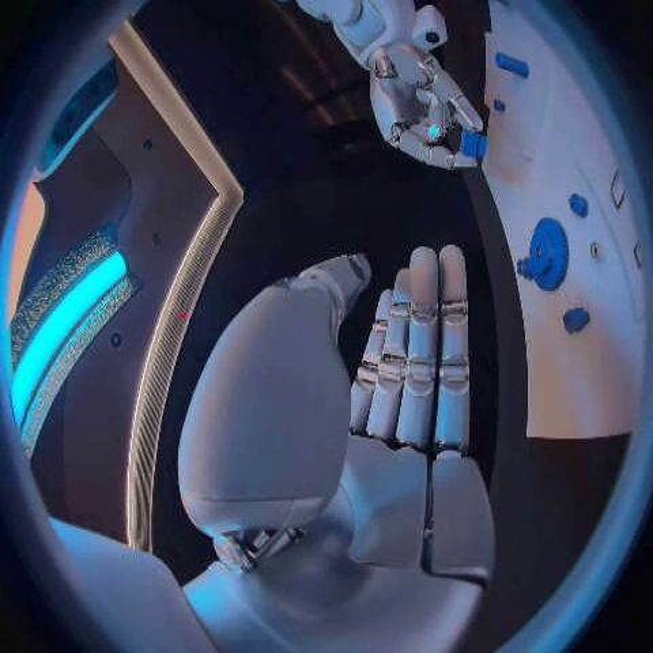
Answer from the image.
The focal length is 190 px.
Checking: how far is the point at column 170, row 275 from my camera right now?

106.1 cm from the camera.

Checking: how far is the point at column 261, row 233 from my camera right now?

113.1 cm from the camera.

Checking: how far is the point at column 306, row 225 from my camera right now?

93.6 cm from the camera.

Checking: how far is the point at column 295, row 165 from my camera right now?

127.9 cm from the camera.

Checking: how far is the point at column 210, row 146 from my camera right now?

129.8 cm from the camera.

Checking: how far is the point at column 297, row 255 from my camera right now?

89.1 cm from the camera.

